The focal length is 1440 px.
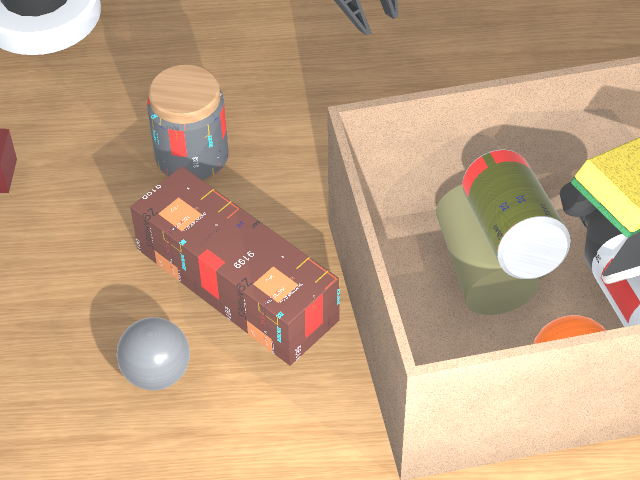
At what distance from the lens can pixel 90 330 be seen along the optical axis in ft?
4.50

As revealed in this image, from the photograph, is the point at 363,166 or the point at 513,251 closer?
the point at 513,251

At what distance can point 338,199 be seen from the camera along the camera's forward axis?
135.0 centimetres

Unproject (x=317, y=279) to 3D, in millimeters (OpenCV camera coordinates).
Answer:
(-2, 36, 1321)

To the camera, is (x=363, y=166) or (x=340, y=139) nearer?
(x=340, y=139)

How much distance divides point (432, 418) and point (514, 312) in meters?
0.22

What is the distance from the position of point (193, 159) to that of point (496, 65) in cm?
36.7

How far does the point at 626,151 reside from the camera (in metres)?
1.28

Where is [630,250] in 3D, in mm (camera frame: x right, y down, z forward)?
(280, 9, 1293)

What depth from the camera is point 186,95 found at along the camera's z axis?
142.0 cm

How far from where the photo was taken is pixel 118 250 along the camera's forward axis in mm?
1431

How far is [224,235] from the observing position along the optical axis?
1354 mm

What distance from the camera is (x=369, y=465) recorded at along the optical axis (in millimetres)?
1279

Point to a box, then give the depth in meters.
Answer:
(237, 264), 1.332 meters

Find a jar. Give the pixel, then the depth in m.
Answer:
[188,121], 1.412 m

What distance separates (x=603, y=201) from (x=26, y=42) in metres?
0.69

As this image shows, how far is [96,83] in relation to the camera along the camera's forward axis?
1.57 meters

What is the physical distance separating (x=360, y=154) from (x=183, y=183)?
0.18m
